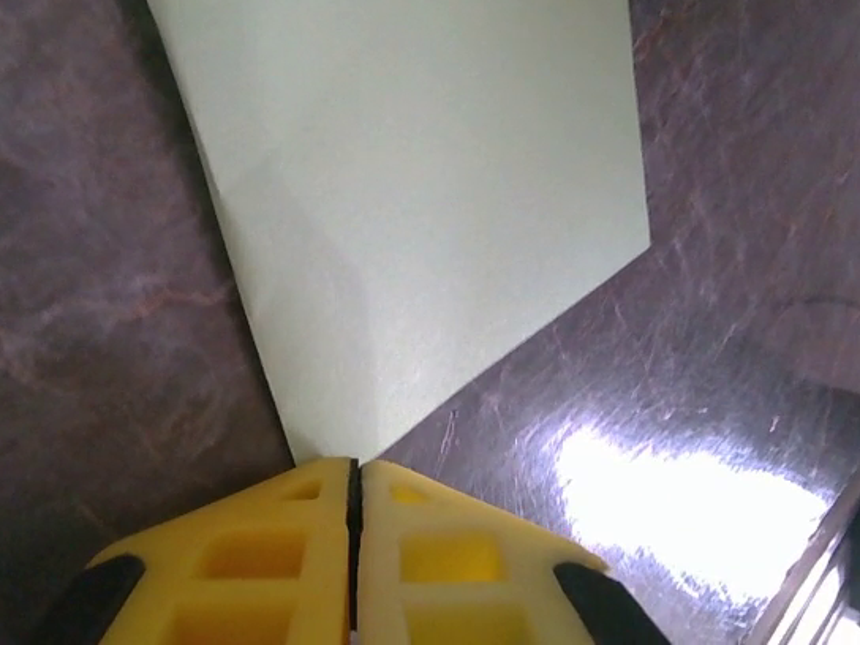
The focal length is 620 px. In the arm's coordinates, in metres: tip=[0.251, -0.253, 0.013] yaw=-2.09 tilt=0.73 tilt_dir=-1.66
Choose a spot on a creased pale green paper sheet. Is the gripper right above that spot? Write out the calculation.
Creased pale green paper sheet: at (400, 59)
Going straight down, the gripper lands at: (350, 490)
Gap right in the picture: about 0.010 m
Gap up in the picture: about 0.065 m
Picture right, in the arm's axes = (cos(yaw), sin(yaw)) = (cos(-2.09), sin(-2.09)) = (-0.496, -0.868)
Picture up, in the arm's axes = (-sin(yaw), cos(yaw)) = (0.868, -0.496)
Move = gap right * picture right + gap up * picture up = 0.010 * (-0.496, -0.868) + 0.065 * (0.868, -0.496) = (0.051, -0.041) m
Goal = tip + move = (0.251, -0.253) + (0.051, -0.041) = (0.302, -0.294) m
Length of the move = sqrt(0.051^2 + (-0.041)^2) = 0.065 m
Lined up (within 0.02 m)? 0.065 >= 0.02, so no
